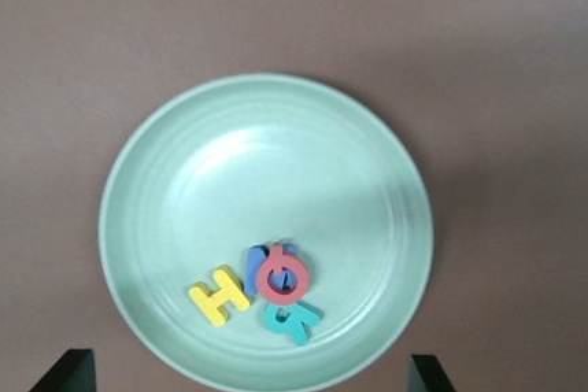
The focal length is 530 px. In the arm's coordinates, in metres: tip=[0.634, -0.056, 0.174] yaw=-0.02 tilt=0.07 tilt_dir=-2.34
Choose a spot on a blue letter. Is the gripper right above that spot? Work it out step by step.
Blue letter: at (258, 257)
Where the gripper would land: (284, 237)
Offset right in the picture ≈ -0.017 m
Offset up in the picture ≈ -0.011 m
Picture right, in the arm's axes = (cos(yaw), sin(yaw)) = (cos(-0.02), sin(-0.02)) = (1.000, -0.020)
Picture up, in the arm's axes = (-sin(yaw), cos(yaw)) = (0.020, 1.000)
Move = offset right × picture right + offset up × picture up = -0.017 × (1.000, -0.020) + (-0.011) × (0.020, 1.000) = (-0.017, -0.011) m
Target = tip + move = (0.634, -0.056) + (-0.017, -0.011) = (0.617, -0.067) m
Length of the move = √((-0.017)² + (-0.011)²) = 0.02025 m
Lined up (within 0.02 m)? 0.02025 ≥ 0.02, so no
